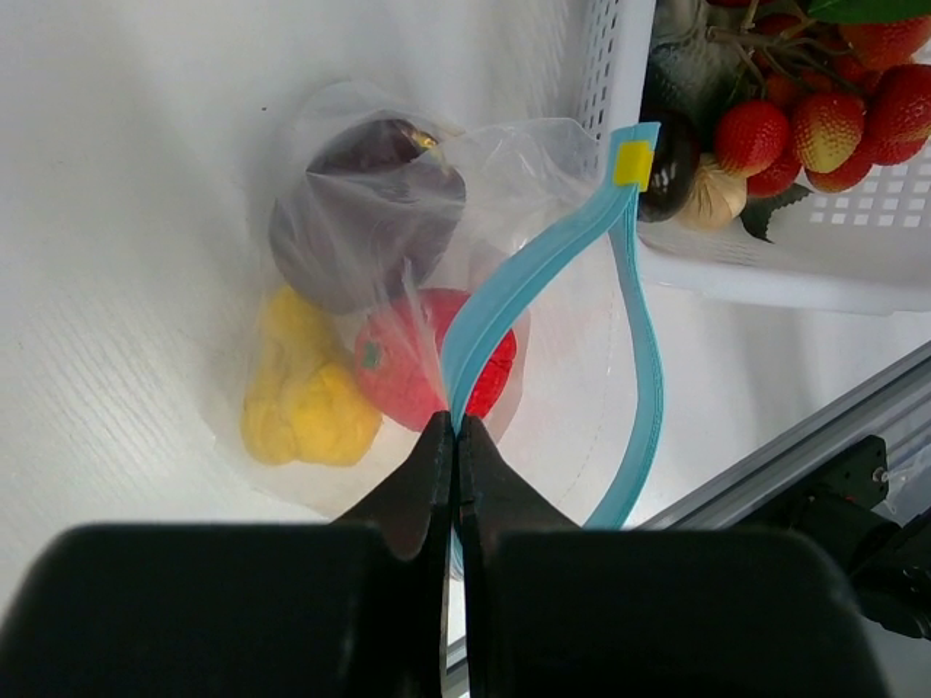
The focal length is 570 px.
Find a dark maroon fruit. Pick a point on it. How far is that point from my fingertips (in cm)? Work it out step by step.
Where the fingertips would meet: at (460, 428), depth: about 14.9 cm
Dark maroon fruit: at (360, 233), depth: about 25.4 cm
Forward = object depth - fingertip depth = 25.4 - 14.9 = 10.5 cm
Right of the fingertips: about -4.6 cm
Down from the fingertips: about -7.4 cm
Total distance = sqrt(forward^2 + right^2 + down^2) = sqrt(10.5^2 + (-4.6)^2 + (-7.4)^2) = 13.6 cm
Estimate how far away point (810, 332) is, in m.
0.446
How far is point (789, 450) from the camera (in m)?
0.474
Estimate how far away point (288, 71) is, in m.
0.268
